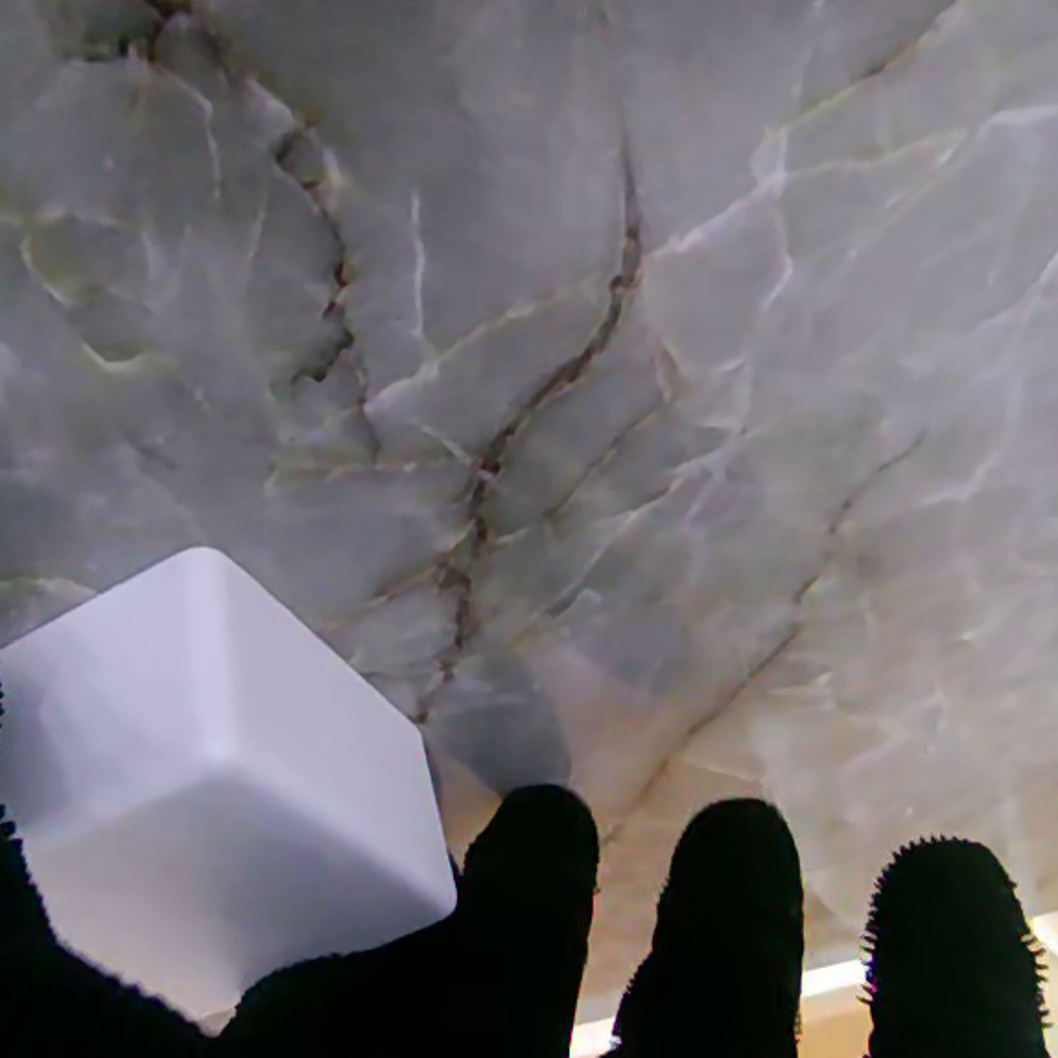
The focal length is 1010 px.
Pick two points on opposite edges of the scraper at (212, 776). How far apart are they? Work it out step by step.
True span ≈ 5.0 cm
Edges: (118, 583), (301, 959)
Span in pixels = sqrt((301 - 118)^2 + (959 - 583)^2) = 418 px
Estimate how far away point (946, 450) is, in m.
0.133
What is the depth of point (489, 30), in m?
0.082
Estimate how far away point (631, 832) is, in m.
0.203
